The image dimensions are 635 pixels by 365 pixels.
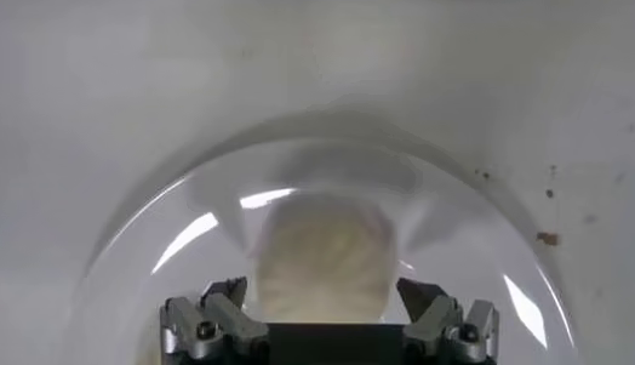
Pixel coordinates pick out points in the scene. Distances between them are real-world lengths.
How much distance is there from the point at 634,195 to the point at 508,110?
99 millimetres

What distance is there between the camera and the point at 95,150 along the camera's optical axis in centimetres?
26.5

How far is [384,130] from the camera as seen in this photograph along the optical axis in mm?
270

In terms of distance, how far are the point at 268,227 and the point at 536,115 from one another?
0.632ft

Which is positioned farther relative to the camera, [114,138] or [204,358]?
[114,138]

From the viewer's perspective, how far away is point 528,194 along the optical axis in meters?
0.27

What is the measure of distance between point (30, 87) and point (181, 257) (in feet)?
0.52

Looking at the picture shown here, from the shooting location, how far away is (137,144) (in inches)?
10.46

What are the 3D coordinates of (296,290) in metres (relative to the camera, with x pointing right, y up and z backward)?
(-0.014, -0.068, -0.252)

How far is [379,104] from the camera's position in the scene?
0.892 ft

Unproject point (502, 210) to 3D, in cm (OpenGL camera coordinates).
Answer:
(12.1, -1.8, -26.6)

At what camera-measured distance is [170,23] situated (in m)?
0.28

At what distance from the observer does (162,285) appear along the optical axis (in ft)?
0.80

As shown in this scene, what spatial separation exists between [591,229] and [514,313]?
0.08 m

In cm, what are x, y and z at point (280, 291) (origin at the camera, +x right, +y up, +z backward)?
(-2.4, -6.9, -25.2)

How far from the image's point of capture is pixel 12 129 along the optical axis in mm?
265

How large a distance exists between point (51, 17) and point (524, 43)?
1.066 ft

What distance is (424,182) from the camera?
0.25 metres

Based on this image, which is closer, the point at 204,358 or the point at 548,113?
the point at 204,358
